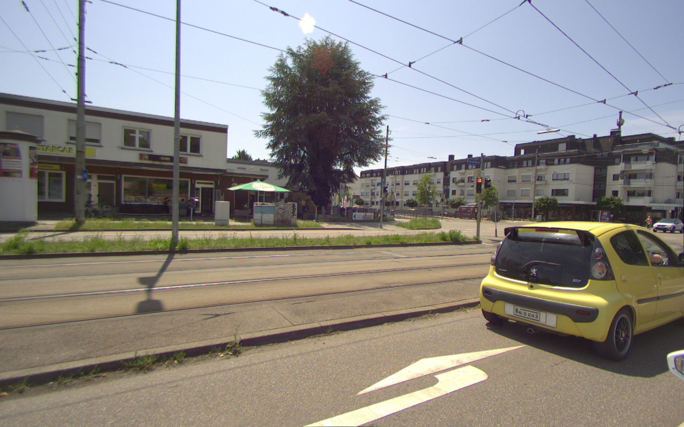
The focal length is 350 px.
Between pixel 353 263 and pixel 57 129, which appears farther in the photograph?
pixel 57 129

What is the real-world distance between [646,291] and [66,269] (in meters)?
9.59

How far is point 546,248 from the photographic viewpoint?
16.2 feet

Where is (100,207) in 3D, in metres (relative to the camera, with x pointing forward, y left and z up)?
(21.29, 14.80, 0.48)

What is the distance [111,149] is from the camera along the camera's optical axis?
76.2ft

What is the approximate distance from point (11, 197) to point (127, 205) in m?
9.90

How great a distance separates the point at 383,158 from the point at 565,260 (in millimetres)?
42295

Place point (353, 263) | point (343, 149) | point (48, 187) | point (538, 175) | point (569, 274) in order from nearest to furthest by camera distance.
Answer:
point (569, 274)
point (353, 263)
point (48, 187)
point (343, 149)
point (538, 175)

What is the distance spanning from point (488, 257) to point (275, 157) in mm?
33820

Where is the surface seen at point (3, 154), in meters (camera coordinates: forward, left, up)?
(15.44, 15.02, 2.59)

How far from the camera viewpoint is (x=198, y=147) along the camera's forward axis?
85.6 ft

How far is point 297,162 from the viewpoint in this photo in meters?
39.9

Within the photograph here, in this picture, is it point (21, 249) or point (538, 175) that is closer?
point (21, 249)

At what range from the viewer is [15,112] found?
20827 mm

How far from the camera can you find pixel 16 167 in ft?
51.5

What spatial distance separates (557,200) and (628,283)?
68.3 m

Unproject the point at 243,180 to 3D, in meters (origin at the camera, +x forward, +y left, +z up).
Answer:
(30.96, 8.93, 2.98)

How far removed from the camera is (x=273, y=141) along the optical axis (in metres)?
39.8

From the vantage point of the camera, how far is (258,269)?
772 centimetres

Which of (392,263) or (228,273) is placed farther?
(392,263)

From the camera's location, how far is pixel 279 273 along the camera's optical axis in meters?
7.47

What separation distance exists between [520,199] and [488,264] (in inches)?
2791

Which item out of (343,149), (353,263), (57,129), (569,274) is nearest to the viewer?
(569,274)
